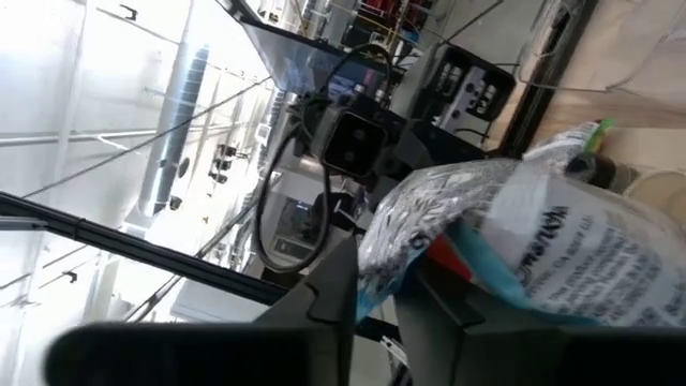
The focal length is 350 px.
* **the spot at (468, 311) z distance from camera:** 6.2cm.
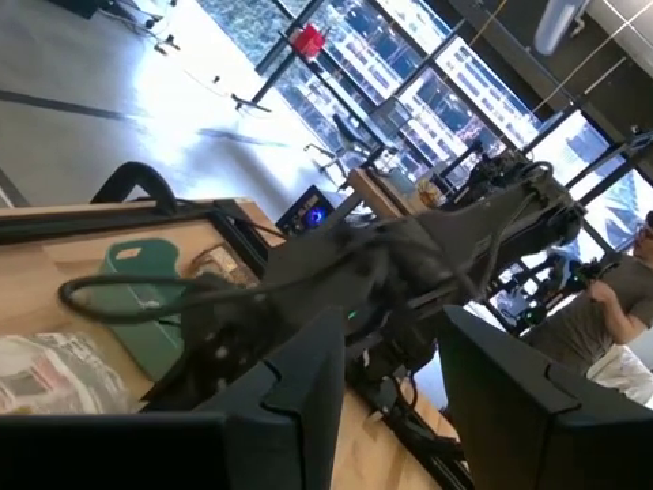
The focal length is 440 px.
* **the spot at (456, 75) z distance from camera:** 392.7cm.
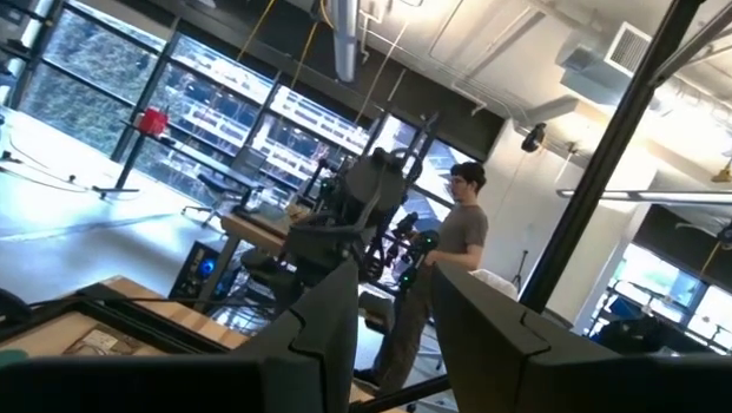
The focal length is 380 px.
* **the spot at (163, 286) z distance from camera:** 267.3cm.
